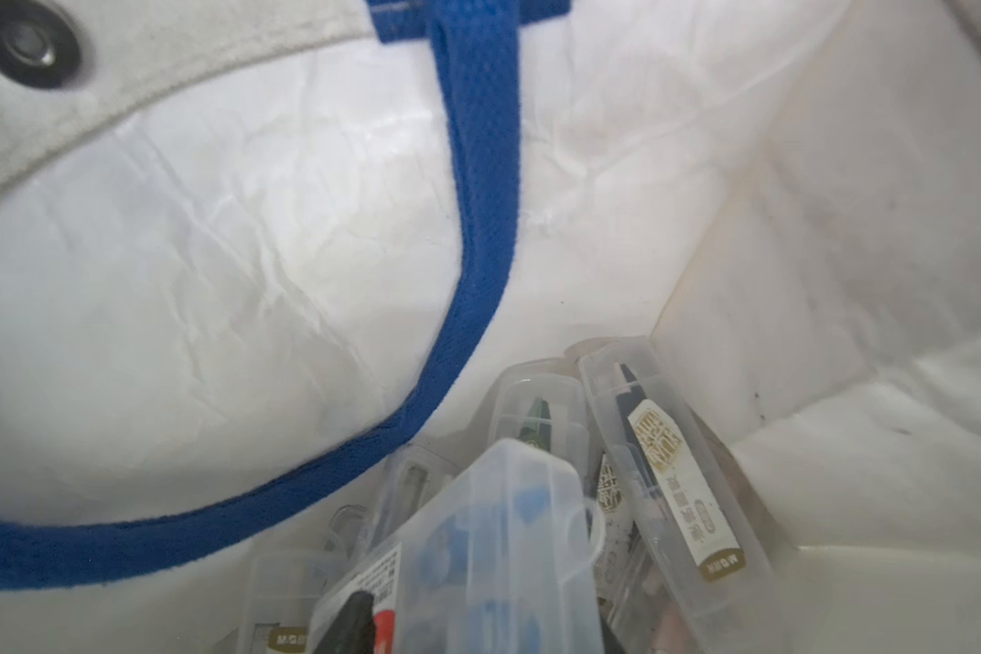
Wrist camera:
(1) Tell me the horizontal and vertical moves to align the end effector with the blue strap at (483, 203). Measure in inches. Count right and up as positive.
Solution: (+0.2, +2.7)
(2) how far is the blue strap at (483, 203) in front of gripper along the direction its pointing
Measure in inches.
Solution: 2.3
